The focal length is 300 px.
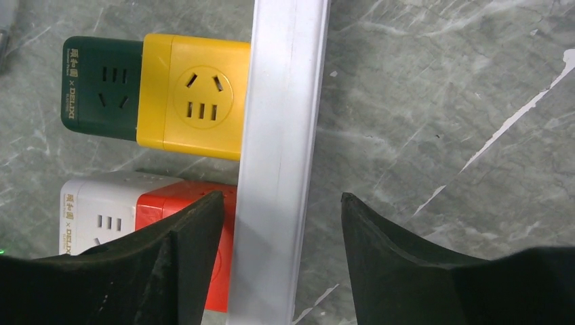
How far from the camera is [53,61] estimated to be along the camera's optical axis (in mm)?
240

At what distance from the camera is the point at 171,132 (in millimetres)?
149

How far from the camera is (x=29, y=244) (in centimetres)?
26.3

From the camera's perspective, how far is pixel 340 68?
0.632 ft

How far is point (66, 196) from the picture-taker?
174mm

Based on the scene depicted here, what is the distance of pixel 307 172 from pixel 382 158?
0.085m

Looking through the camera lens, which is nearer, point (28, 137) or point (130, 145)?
point (130, 145)

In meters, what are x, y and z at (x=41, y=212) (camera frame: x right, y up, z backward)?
(-0.223, -0.046, -0.257)

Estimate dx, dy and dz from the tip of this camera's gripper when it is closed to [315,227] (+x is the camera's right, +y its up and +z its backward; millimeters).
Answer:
(22, -28, -57)

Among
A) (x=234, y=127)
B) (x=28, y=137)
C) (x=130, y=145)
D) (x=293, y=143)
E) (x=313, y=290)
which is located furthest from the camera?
(x=28, y=137)

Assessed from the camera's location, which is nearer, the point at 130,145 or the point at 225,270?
the point at 225,270

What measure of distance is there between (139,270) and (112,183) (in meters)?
0.133

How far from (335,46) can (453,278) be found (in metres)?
0.174

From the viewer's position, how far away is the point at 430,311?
0.185 ft

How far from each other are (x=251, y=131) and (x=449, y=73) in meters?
0.132

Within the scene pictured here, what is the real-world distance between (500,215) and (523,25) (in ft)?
0.372

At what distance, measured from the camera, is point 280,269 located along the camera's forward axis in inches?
5.08

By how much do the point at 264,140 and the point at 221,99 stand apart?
0.123 feet

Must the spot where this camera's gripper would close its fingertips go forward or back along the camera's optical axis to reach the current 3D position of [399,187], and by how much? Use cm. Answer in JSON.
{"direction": "forward", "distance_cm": 4.2}

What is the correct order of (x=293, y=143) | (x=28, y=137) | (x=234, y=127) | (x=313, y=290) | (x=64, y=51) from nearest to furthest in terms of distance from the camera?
(x=293, y=143) < (x=234, y=127) < (x=64, y=51) < (x=313, y=290) < (x=28, y=137)

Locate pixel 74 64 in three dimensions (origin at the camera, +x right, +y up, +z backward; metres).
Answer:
(-0.124, 0.055, -0.165)

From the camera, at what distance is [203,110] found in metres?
0.149

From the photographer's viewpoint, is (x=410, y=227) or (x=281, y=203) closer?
(x=281, y=203)

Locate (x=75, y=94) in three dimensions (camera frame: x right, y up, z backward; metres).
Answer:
(-0.125, 0.038, -0.167)

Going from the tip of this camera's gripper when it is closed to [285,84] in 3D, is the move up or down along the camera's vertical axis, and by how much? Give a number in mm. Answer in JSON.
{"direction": "up", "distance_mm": 50}

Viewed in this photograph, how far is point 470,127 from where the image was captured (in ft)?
0.589

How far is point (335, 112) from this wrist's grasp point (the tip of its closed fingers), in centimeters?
7.7
